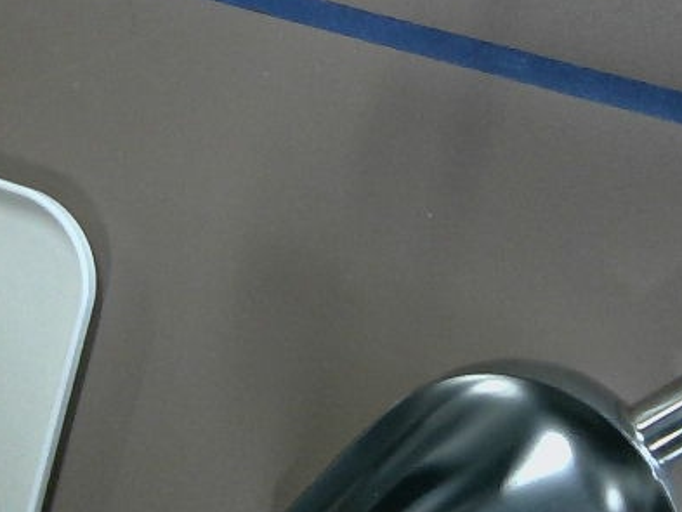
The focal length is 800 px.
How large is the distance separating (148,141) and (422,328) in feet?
0.388

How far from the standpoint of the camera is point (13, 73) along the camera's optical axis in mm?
304

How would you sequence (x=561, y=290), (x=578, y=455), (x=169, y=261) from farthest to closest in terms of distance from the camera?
(x=169, y=261) → (x=561, y=290) → (x=578, y=455)

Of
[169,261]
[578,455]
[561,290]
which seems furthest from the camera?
[169,261]

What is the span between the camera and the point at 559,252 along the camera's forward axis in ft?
0.850

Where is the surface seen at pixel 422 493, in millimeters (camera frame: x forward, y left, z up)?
(250, -25, -73)

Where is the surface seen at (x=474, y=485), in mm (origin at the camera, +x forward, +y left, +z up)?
(244, -40, -69)

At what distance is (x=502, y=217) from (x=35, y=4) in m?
0.186

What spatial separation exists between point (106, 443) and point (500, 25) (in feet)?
0.676

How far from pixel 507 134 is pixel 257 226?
0.093 metres

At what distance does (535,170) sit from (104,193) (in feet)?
0.506

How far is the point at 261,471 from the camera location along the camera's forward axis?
11.63 inches

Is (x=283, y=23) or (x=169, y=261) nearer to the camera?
(x=283, y=23)

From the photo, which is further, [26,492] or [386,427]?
[26,492]

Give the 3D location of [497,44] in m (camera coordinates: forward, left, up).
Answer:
(0.257, -0.051, 0.070)

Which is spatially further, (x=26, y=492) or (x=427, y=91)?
(x=26, y=492)

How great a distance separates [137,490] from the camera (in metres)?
0.309

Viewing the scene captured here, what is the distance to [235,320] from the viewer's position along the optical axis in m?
0.292

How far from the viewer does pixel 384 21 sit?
0.873 ft

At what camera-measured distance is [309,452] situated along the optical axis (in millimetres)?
290

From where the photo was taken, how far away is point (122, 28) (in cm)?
29.1

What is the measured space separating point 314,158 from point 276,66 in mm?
35

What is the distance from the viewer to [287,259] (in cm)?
28.4
